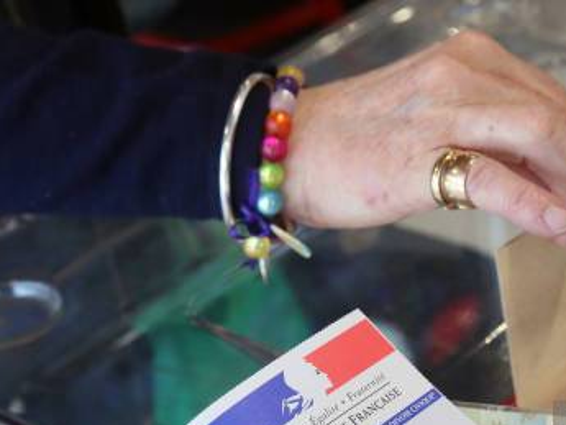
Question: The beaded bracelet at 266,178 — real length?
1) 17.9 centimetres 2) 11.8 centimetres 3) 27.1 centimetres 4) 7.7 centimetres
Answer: 4

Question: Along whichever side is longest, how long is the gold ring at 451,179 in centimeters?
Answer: 2.1 centimetres

